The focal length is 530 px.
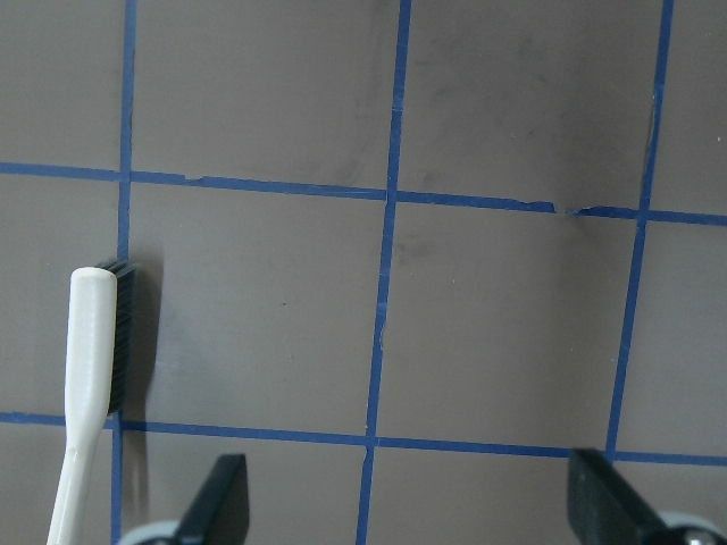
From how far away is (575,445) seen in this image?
51.3cm

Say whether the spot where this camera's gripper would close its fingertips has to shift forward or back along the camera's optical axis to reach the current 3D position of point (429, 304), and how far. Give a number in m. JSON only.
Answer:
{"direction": "forward", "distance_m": 0.335}

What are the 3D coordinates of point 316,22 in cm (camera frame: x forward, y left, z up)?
(46.2, 4.8, 21.8)

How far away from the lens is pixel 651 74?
471mm

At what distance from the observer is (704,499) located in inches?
20.54

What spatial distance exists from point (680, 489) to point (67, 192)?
0.656 meters

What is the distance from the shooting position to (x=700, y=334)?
501 mm

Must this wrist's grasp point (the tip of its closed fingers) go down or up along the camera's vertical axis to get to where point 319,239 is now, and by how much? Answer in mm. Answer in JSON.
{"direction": "up", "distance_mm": 88}

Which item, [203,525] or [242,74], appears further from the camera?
[242,74]

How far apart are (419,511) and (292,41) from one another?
460 millimetres

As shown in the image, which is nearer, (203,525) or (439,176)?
(203,525)

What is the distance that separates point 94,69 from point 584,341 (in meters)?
0.513

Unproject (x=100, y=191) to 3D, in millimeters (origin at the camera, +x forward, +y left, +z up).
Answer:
(478, 246, 71)

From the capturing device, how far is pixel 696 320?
499mm

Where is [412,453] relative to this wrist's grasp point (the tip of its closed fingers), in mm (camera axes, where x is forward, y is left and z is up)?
(353, -31, -120)

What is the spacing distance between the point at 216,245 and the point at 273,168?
8.9 cm

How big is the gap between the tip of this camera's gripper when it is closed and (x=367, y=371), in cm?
34.5

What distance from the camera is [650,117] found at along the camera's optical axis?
1.560 ft

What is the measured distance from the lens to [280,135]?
1.555ft

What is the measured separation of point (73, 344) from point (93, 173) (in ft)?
0.509

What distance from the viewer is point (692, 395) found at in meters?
0.508

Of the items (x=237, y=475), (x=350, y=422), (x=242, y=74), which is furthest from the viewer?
(x=350, y=422)

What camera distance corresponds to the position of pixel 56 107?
18.43 inches

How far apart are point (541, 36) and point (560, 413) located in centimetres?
35.1

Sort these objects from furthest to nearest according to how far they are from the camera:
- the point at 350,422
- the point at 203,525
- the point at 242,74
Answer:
the point at 350,422, the point at 242,74, the point at 203,525

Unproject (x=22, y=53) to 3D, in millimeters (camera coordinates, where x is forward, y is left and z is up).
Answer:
(461, 309, 191)
